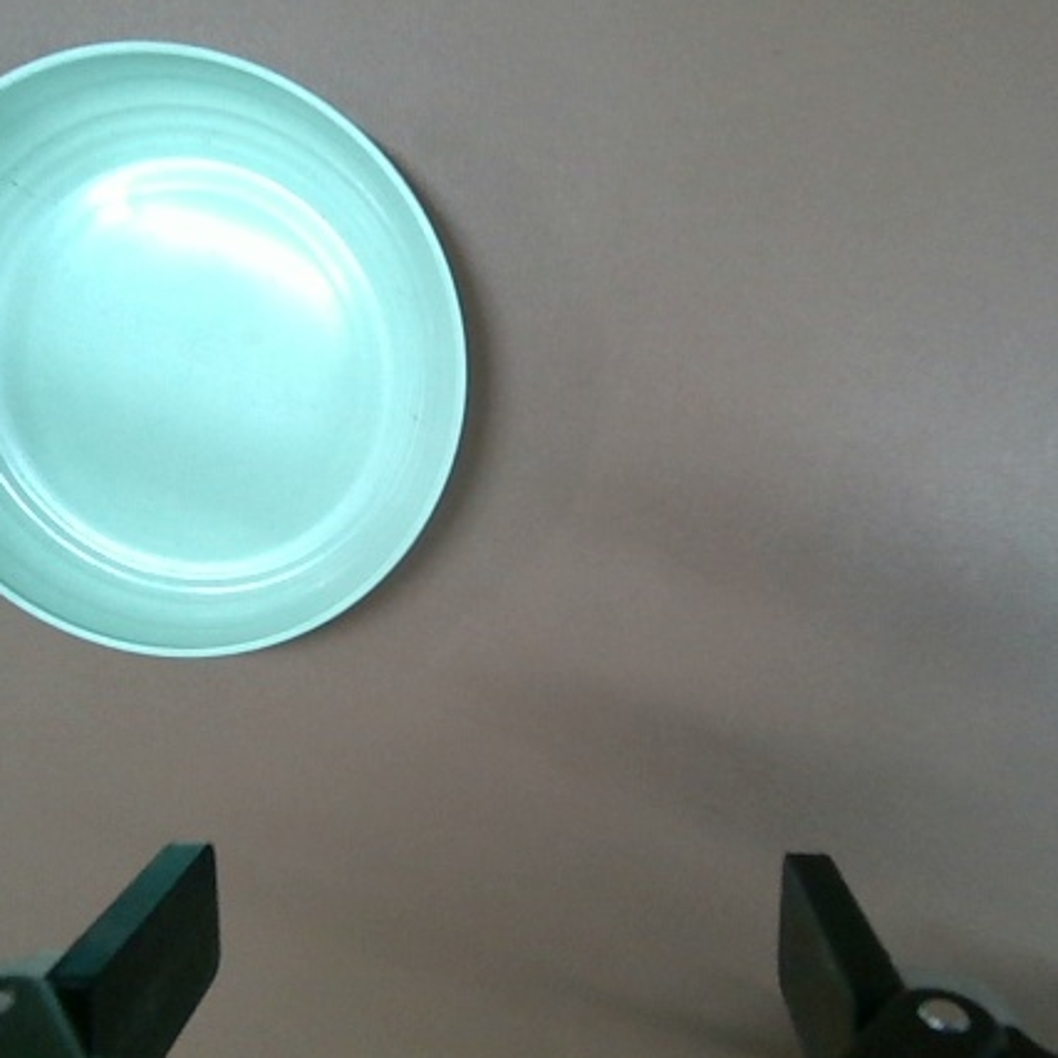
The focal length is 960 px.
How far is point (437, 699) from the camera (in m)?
0.365
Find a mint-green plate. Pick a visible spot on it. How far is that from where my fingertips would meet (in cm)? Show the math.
Where the fingertips would meet: pixel (500, 906), depth ≈ 16.4 cm
Mint-green plate: pixel (164, 333), depth ≈ 33.2 cm
Forward = object depth − fingertip depth = 33.2 − 16.4 = 16.8 cm
Right of the fingertips ≈ -12.7 cm
Down from the fingertips ≈ -13.5 cm
Total distance = √(forward² + right² + down²) = √(16.8² + (-12.7)² + (-13.5)²) = 25.0 cm
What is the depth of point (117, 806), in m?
0.374
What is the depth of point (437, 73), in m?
0.319
